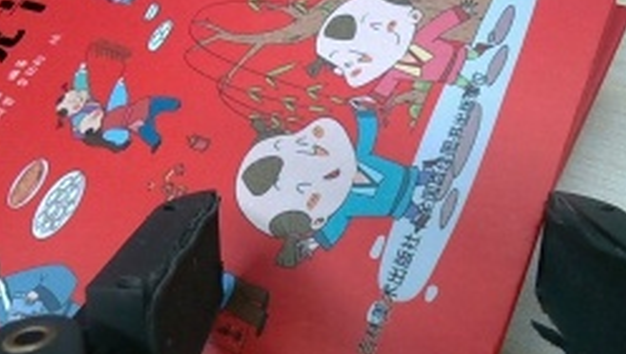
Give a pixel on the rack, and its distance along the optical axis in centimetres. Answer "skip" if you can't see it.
skip
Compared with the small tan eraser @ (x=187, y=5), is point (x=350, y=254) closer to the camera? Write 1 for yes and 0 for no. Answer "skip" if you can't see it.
skip
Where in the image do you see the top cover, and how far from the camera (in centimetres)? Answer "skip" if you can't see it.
(x=240, y=79), 12.7 cm
